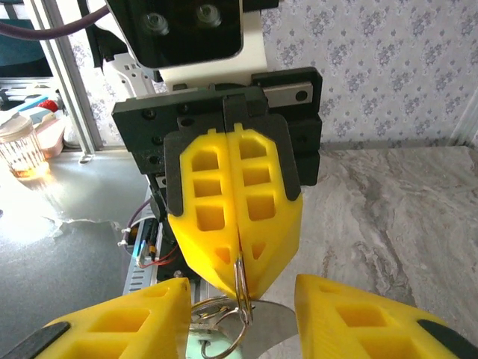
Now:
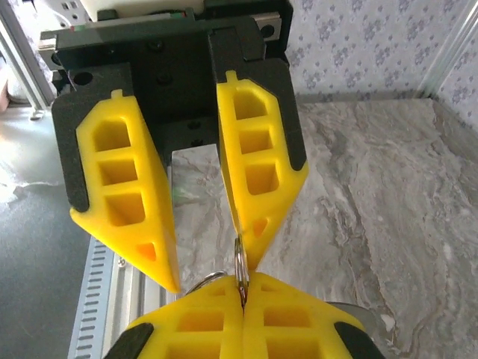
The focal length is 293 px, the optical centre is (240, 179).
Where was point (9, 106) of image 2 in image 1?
[62, 151]
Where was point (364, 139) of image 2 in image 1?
[399, 185]
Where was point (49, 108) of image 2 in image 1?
[97, 152]
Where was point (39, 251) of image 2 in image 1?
[78, 286]
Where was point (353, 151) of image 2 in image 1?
[388, 196]
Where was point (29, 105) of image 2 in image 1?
[80, 149]
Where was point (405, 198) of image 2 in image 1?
[449, 246]
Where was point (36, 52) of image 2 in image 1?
[92, 104]
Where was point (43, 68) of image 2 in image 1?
[96, 118]
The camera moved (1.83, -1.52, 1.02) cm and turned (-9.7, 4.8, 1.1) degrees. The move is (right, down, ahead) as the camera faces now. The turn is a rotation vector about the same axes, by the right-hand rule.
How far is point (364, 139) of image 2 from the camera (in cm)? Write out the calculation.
Same point in image 1: (399, 185)
Lens distortion: small
Without the rotation = (399, 185) rotated by (9.7, -4.8, -1.1) degrees = (370, 133)
Parallax in x = 370 - 364 = 6 px, too small to triangulate
Depth by eye ≈ 66.5 cm
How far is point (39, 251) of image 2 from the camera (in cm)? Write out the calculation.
Same point in image 1: (78, 286)
Lens distortion: small
Without the rotation = (78, 286) rotated by (9.7, -4.8, -1.1) degrees = (55, 240)
Parallax in x = 55 - 39 = 16 px
Pixels from centre = 55 - 240 = -185 px
Depth = (focal length * move right - pixels from centre * move ahead) / parallax = (293 * 1.83 - (-185) * 1.02) / 16 = (536.19 - (-188.7)) / 16 = 724.89 / 16 = 45.3 cm
